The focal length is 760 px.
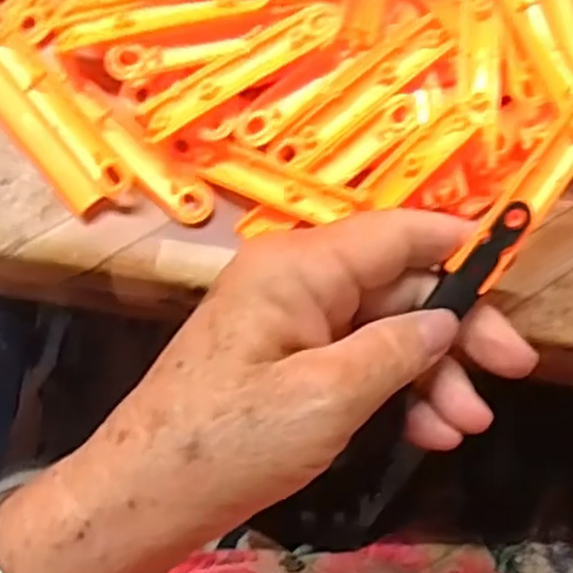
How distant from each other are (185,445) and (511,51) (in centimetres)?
17.8

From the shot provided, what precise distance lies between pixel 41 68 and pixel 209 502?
171 millimetres

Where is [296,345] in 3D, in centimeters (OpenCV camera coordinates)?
(0.3, 1.7, 21.2)

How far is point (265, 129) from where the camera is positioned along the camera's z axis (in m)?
0.273

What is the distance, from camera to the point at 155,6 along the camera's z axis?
10.86 inches

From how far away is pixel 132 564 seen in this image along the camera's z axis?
206mm

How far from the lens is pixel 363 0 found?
0.270 metres

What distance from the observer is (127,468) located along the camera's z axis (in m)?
0.200

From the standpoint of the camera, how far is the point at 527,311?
0.274m

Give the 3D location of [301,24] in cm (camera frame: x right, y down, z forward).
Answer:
(0.6, -8.9, 27.0)

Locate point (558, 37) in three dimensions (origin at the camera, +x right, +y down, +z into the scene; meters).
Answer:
(0.101, -0.091, 0.284)

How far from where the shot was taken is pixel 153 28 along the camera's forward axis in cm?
27.8

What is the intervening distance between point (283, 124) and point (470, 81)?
6.8 centimetres

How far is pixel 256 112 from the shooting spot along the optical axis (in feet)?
0.896

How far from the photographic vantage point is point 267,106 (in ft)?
0.898
